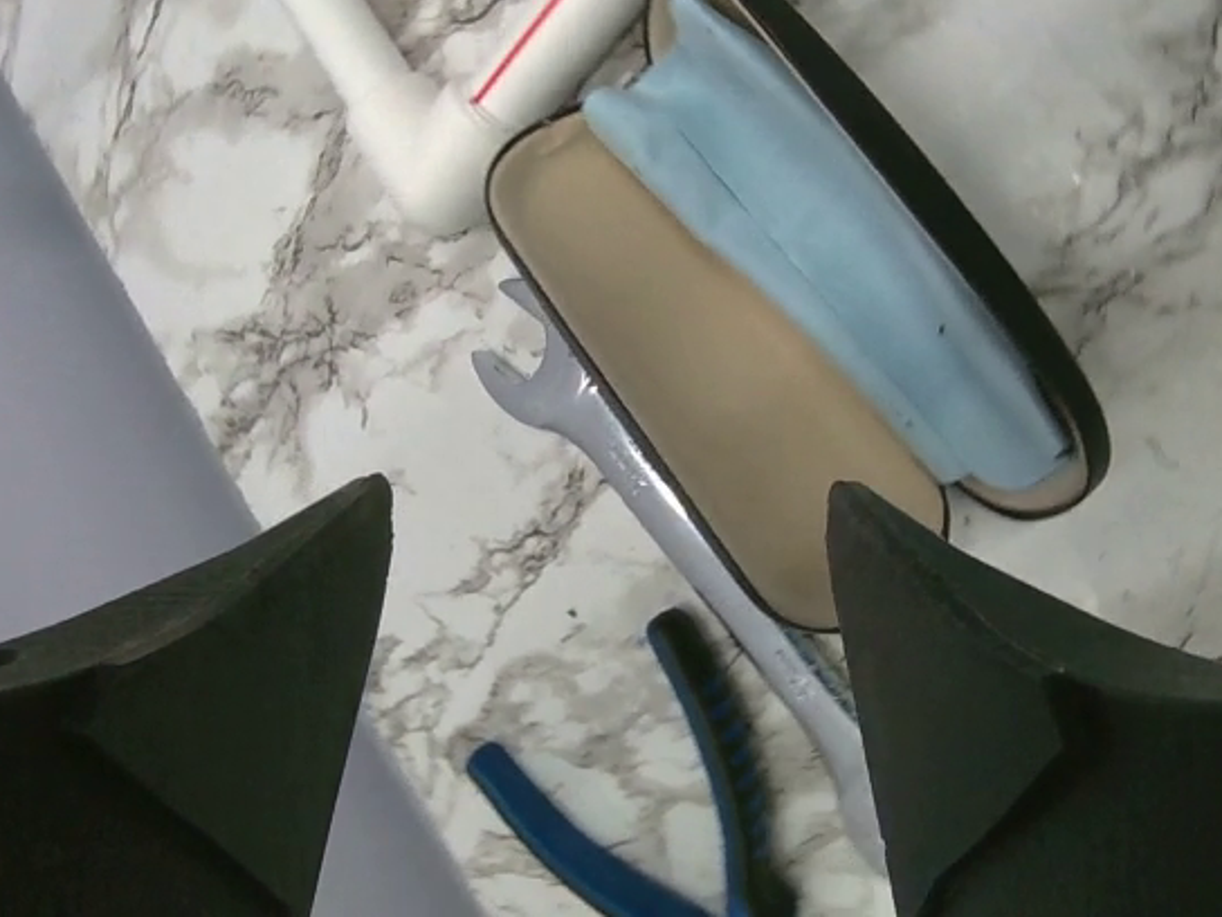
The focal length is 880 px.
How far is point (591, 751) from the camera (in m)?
0.315
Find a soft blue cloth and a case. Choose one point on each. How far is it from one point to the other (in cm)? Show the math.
Soft blue cloth: pixel (717, 129), depth: about 23.4 cm
Case: pixel (742, 412), depth: about 23.2 cm
Offset in the image plane: about 7.6 cm
Depth offset = 23.4 - 23.2 = 0.2 cm
Distance = sqrt(offset in the image plane^2 + depth offset^2) = sqrt(7.6^2 + 0.2^2) = 7.6 cm
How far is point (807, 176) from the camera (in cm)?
22.2
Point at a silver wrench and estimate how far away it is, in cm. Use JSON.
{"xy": [562, 401], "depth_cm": 28.6}
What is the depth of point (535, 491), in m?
0.308
